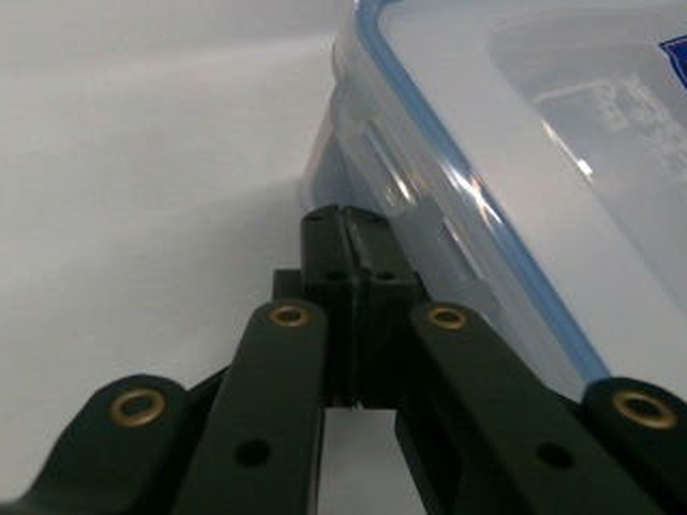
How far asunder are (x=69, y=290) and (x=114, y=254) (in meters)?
0.02

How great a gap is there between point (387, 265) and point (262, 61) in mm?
122

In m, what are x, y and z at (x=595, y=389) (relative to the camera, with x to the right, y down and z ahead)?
(0.035, 0.018, 0.067)

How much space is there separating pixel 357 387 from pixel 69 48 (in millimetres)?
152

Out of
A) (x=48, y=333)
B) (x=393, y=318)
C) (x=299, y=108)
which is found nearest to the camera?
(x=393, y=318)

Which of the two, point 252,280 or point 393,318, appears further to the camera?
point 252,280

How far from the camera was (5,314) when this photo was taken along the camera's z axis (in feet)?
0.39

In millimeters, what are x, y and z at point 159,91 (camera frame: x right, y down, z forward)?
(-64, -58, 158)

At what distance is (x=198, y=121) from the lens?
0.16 meters

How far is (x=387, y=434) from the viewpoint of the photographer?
0.435 ft

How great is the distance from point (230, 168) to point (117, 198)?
1.48 inches

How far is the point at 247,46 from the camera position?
0.581 feet

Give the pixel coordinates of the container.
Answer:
(544,174)

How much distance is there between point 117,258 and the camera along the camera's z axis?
133mm

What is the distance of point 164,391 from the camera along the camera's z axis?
6.2cm

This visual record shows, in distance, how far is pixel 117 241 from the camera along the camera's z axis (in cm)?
13.5

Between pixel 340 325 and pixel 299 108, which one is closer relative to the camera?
pixel 340 325

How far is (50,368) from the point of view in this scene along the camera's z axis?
117 mm
